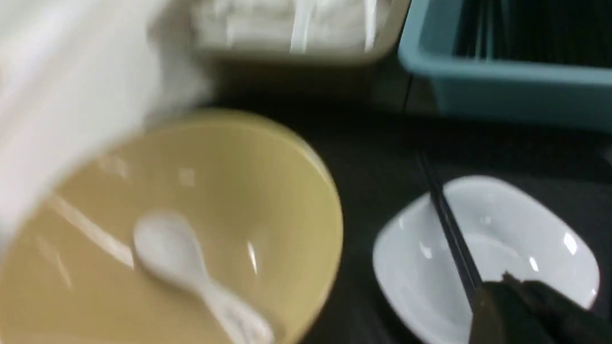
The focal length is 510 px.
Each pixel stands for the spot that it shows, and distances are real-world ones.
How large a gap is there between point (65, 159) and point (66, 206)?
0.07m

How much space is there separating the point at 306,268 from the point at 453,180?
148 mm

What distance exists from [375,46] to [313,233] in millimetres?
167

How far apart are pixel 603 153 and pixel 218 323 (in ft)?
1.04

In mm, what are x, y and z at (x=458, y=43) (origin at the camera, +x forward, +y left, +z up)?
(502, -149, 126)

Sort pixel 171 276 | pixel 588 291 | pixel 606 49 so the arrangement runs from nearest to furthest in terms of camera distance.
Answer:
pixel 588 291
pixel 171 276
pixel 606 49

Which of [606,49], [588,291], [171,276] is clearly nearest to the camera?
[588,291]

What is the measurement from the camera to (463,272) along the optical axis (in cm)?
34.7

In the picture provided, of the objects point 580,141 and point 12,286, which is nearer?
point 12,286

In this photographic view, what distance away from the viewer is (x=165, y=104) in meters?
0.53

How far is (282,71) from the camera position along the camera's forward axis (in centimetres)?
46.3

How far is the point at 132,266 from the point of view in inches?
15.33

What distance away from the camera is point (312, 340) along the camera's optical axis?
1.130 feet

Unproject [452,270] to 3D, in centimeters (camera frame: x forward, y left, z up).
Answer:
(35.6, -10.2, -6.9)

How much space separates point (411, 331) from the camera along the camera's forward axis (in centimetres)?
33.6

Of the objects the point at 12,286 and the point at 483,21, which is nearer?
the point at 12,286

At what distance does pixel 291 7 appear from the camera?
1.627 feet

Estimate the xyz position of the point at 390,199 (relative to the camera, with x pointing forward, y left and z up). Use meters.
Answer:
(0.405, -0.067, -0.022)

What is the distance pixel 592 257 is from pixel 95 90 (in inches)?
15.99

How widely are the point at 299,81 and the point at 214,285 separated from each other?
7.91 inches

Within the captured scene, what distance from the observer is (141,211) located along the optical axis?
395 mm

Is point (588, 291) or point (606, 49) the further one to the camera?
point (606, 49)

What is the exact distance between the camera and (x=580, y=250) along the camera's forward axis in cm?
32.5
